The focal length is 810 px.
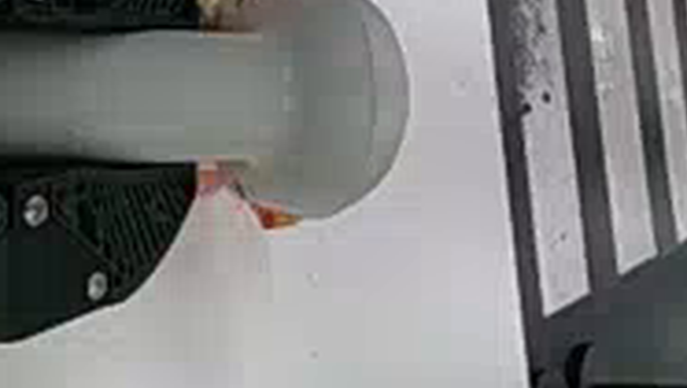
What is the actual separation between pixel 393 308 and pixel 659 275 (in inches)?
130.24

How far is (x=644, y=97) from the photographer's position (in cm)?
353.2

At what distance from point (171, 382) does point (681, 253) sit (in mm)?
3877

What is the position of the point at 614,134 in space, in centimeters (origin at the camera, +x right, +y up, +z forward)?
(110.1, 23.5, 314.4)

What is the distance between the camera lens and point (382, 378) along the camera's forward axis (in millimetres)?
433

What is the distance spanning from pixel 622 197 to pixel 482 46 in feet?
9.10

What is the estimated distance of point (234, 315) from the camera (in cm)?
35.2

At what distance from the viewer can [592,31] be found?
3028mm

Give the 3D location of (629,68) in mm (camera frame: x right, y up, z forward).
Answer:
(1266, 550, 3390)

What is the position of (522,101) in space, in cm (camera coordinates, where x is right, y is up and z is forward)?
(55.5, 28.4, 242.3)

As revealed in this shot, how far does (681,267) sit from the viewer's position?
3.77 m

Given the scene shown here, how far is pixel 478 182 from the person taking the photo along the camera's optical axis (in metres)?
0.53

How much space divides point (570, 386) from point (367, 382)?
7.506 feet

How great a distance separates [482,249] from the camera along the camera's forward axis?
1.741 feet

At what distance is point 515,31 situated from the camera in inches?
95.70

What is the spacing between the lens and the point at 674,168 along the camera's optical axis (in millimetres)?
3867
